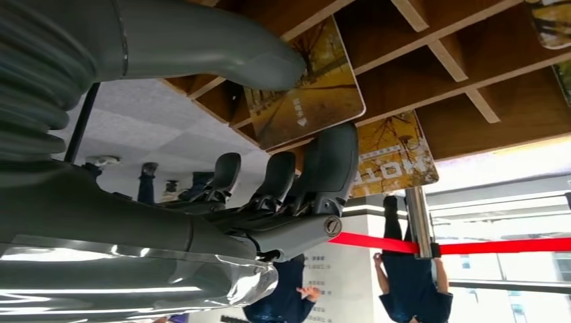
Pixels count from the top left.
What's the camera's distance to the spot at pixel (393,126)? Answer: roughly 7.4 inches
